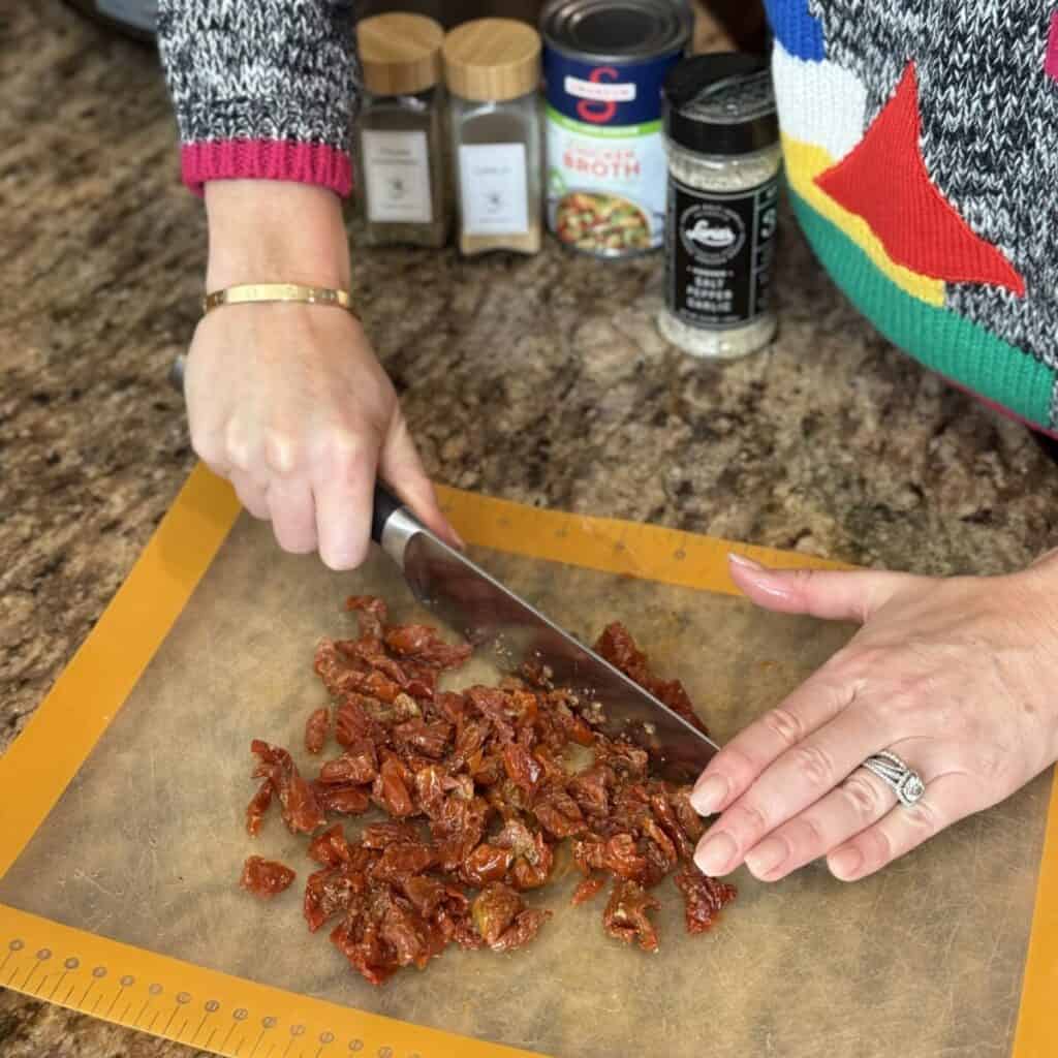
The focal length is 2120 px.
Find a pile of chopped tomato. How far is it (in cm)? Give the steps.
Position in the image: (471, 803)
Edge pixels: (255, 774), (699, 833)
Span in the image = √((699 − 255)² + (833 − 774)²) = 448 px
Actual span ≈ 18.0 cm
Distance = focal length × actual span / span in the image = 2120 × 18.0 / 448 = 85.2 cm
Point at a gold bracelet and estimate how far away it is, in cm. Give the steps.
Position in the image: (278, 296)
Edge pixels: (206, 296), (351, 297)
Span in the image = √((351 − 206)² + (297 − 296)²) = 145 px
Actual span ≈ 6.1 cm
Distance = focal length × actual span / span in the image = 2120 × 6.1 / 145 = 89.2 cm
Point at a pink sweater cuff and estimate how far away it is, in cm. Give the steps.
Position in the image: (267, 163)
Edge pixels: (180, 159), (351, 167)
Span in the image = √((351 − 180)² + (167 − 159)²) = 171 px
Actual span ≈ 7.2 cm
Distance = focal length × actual span / span in the image = 2120 × 7.2 / 171 = 89.3 cm
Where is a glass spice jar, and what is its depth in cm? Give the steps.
Position in the image: (719, 206)
Edge pixels: (719, 358), (721, 55)
Span in the image = √((721 − 719)² + (358 − 55)²) = 303 px
Actual span ≈ 14.0 cm
Distance = focal length × actual span / span in the image = 2120 × 14.0 / 303 = 98.0 cm
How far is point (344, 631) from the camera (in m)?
0.927
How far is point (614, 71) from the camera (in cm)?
101.6
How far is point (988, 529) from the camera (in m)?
0.964
